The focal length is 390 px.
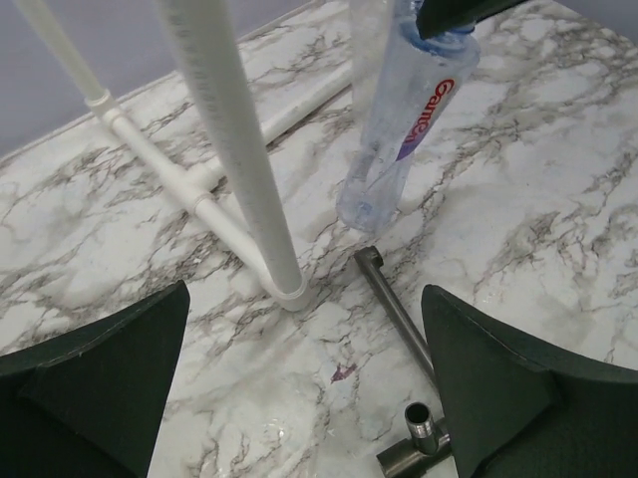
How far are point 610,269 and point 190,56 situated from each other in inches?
16.66

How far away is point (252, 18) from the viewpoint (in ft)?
2.02

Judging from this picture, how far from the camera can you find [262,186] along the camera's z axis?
0.22 meters

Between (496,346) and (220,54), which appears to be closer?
(496,346)

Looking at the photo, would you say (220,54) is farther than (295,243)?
No

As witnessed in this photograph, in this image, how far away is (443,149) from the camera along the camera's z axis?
0.47 meters

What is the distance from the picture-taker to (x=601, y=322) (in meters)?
0.36

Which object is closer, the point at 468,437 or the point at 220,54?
the point at 468,437

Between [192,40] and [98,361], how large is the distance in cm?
11.1

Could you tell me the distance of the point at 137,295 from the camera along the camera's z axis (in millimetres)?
418

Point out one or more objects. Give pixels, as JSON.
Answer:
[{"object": "clear bottle", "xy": [404, 129]}]

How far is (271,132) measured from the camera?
48.3 cm

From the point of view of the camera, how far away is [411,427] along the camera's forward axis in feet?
0.94

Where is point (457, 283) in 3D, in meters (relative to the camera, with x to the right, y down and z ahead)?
(0.135, 0.040, 0.392)

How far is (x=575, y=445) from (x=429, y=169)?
0.43 metres

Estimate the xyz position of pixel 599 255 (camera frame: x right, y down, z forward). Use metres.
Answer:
(0.281, 0.012, 0.392)

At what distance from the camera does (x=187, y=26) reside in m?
0.13

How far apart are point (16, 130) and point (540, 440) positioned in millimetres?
683
